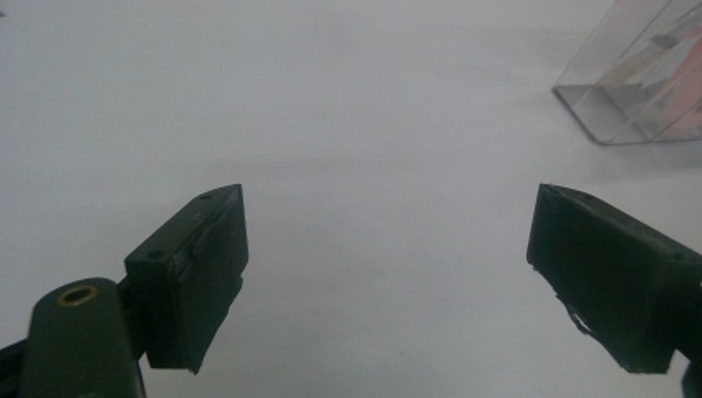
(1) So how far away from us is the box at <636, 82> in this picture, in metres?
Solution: The box at <636, 82> appears at a camera distance of 0.200 m.
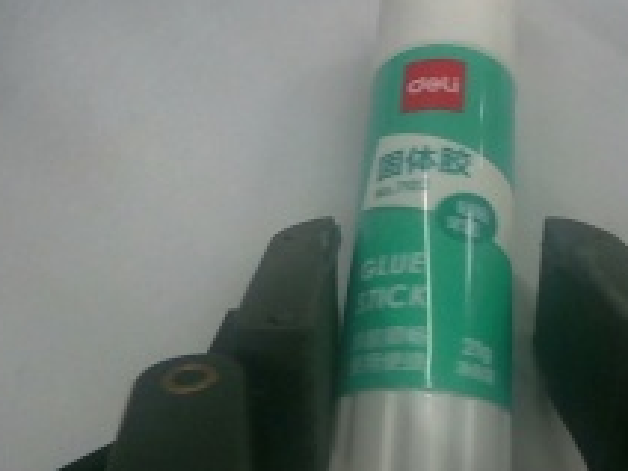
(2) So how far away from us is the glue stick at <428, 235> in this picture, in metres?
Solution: The glue stick at <428, 235> appears at a camera distance of 0.087 m.
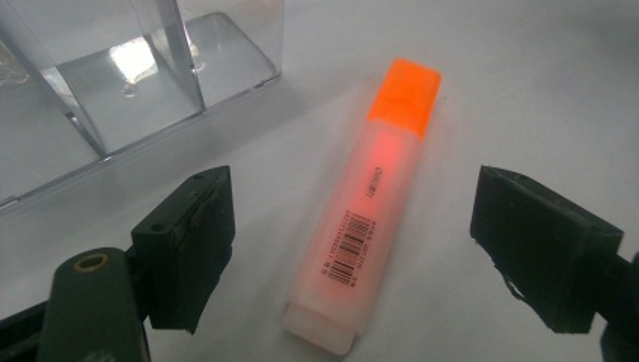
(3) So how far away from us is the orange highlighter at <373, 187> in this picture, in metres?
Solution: The orange highlighter at <373, 187> appears at a camera distance of 0.114 m.
